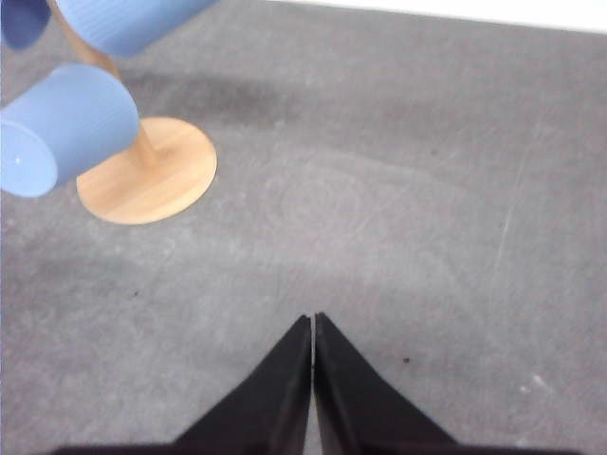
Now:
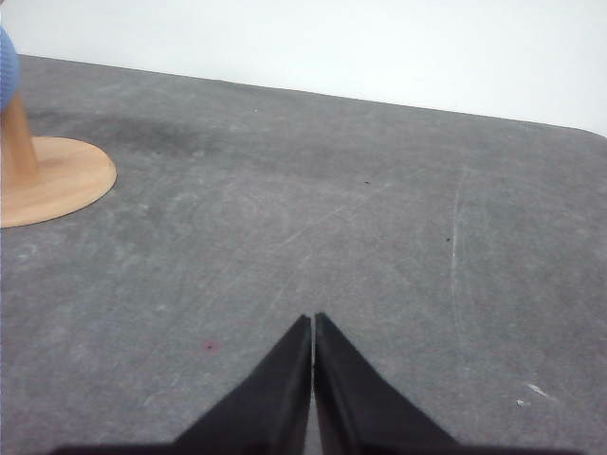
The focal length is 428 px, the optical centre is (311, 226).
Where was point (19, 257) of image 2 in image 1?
[165, 252]
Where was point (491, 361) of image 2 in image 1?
[509, 353]
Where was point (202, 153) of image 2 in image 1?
[283, 122]
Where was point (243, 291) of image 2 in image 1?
[323, 284]
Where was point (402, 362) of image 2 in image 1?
[439, 352]
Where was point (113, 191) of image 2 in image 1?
[217, 177]
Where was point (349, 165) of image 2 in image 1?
[419, 128]
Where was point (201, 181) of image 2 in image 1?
[285, 161]
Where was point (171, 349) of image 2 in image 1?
[276, 335]
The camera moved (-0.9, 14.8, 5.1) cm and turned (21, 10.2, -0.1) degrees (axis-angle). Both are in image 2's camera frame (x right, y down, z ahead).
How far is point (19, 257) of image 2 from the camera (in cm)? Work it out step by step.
In image 1: (165, 252)
Lens distortion: small
Without the rotation = (165, 252) rotated by (-21, -10.2, 0.1) degrees = (52, 431)
Parallax in y = 431 - 257 = 174 px
Pixels from centre = 431 - 226 = 205 px
Depth = (focal length · move down - pixels from centre · move ahead) / parallax = (428 · 14.8 - 205 · 5.1) / 174 = (6334.4 - 1045.5) / 174 = 5288.9 / 174 = 30.4 cm
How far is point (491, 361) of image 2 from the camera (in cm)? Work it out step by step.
In image 1: (509, 353)
Lens distortion: small
Without the rotation = (509, 353) rotated by (-21, -10.2, 0.1) degrees = (451, 537)
Parallax in y = 537 - 361 = 176 px
Pixels from centre = 537 - 226 = 311 px
Depth = (focal length · move down - pixels from centre · move ahead) / parallax = (428 · 14.8 - 311 · 5.1) / 176 = (6334.4 - 1586.1) / 176 = 4748.3 / 176 = 27.0 cm
